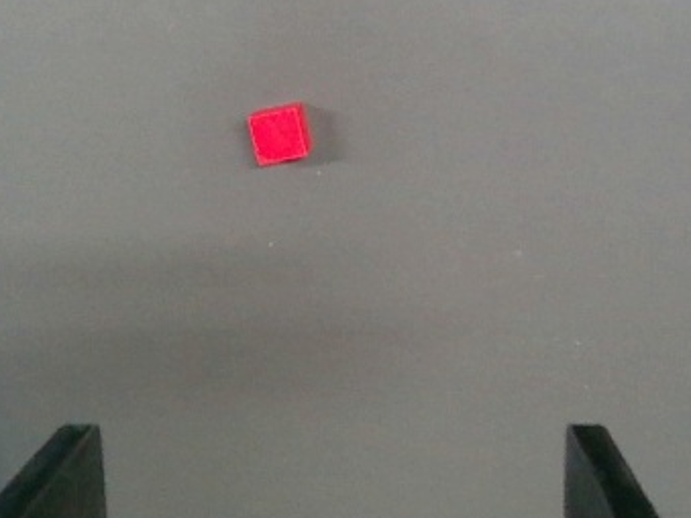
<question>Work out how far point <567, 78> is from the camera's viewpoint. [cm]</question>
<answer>56.4 centimetres</answer>
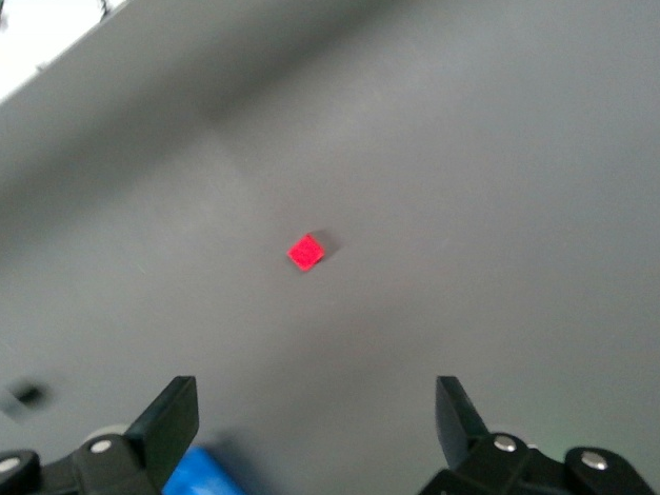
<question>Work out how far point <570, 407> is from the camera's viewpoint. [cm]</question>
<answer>61.9 centimetres</answer>
